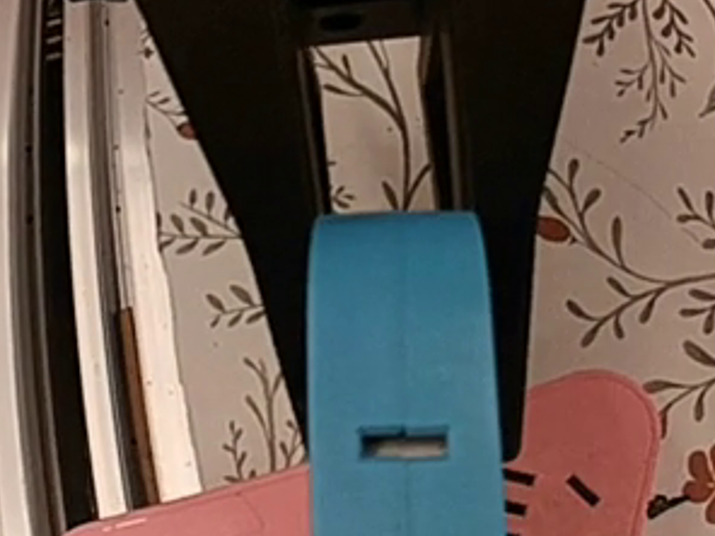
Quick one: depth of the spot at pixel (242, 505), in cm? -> 16.1 centimetres
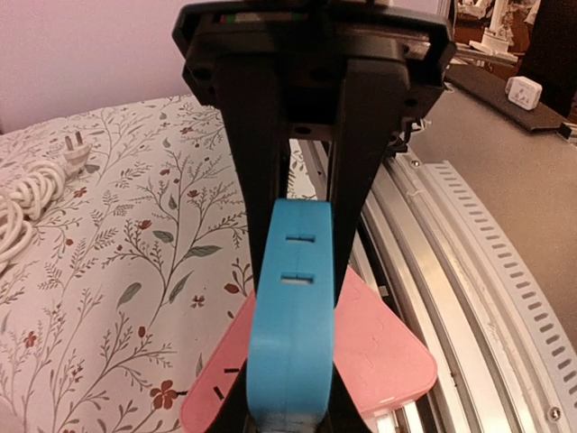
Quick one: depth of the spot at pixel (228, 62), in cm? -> 8.4 centimetres
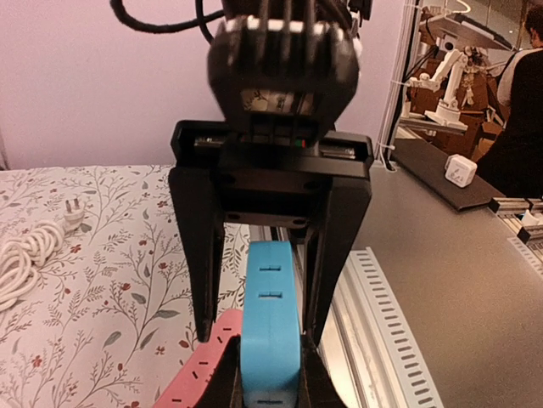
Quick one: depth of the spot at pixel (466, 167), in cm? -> 55.2 centimetres
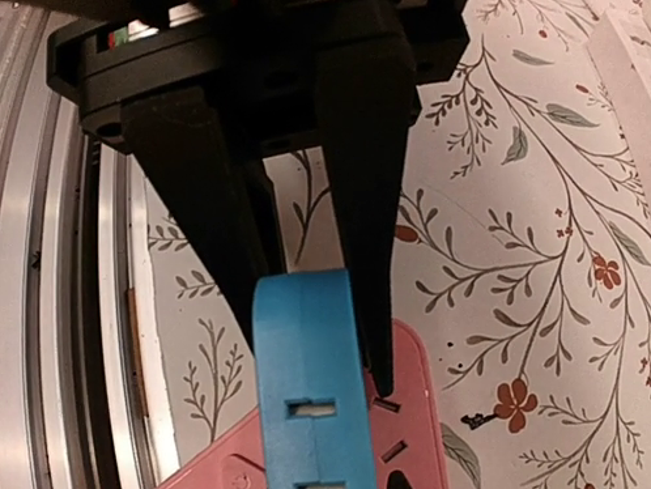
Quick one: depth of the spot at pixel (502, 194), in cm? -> 18.3 centimetres
